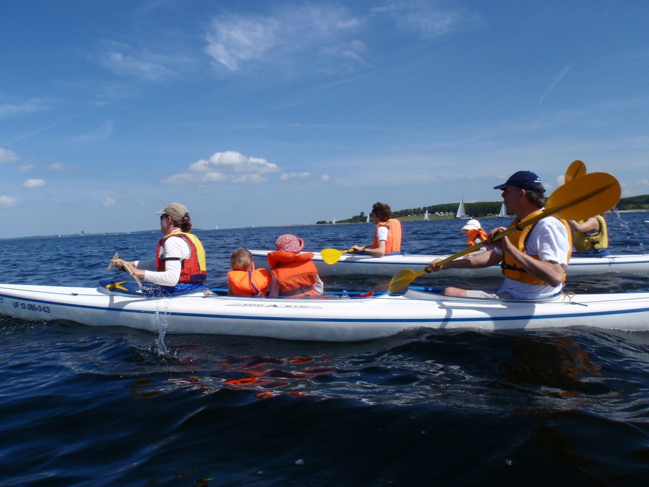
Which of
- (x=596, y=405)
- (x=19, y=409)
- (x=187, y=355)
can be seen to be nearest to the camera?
(x=596, y=405)

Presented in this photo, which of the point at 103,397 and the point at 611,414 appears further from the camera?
the point at 103,397

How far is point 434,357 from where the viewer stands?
385cm

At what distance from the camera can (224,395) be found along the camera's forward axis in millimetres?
3264

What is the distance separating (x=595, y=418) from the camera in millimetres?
2580

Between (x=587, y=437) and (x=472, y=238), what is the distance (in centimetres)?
438

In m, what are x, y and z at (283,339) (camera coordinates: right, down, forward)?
(-0.48, 1.13, 4.74)

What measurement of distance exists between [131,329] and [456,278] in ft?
21.8

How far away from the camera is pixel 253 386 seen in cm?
342

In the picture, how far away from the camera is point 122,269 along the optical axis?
496cm

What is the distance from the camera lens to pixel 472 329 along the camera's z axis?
434 centimetres

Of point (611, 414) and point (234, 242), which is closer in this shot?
point (611, 414)

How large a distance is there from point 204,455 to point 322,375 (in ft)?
4.43

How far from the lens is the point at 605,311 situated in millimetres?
4258

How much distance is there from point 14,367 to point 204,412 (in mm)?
2678

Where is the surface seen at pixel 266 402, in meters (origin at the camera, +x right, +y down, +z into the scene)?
(-0.44, 1.22, 3.08)

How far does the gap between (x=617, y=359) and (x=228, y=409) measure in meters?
3.39

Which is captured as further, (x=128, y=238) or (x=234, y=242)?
(x=128, y=238)

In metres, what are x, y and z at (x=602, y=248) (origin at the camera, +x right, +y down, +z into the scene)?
(5.90, 0.11, 8.58)

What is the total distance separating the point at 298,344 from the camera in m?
4.62

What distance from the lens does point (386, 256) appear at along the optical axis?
9516 millimetres

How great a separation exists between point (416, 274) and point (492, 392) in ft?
5.93

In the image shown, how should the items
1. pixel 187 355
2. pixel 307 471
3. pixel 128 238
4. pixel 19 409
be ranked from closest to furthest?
pixel 307 471 → pixel 19 409 → pixel 187 355 → pixel 128 238
